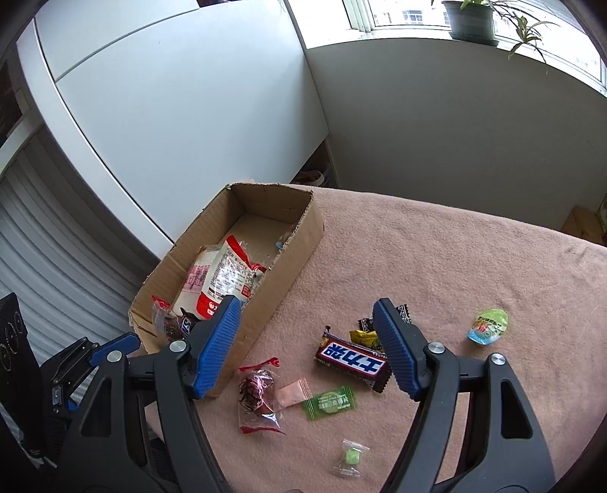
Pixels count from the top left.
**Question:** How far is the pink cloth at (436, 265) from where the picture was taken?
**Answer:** 22.9 cm

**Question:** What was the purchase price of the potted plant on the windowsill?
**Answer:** The purchase price of the potted plant cannot be determined from the photo.

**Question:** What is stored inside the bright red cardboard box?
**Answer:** The cardboard box is brown rather than bright red, and it contains several packaged items.

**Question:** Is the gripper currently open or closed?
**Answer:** The gripper is open, as its two blue-padded fingers are visibly apart.

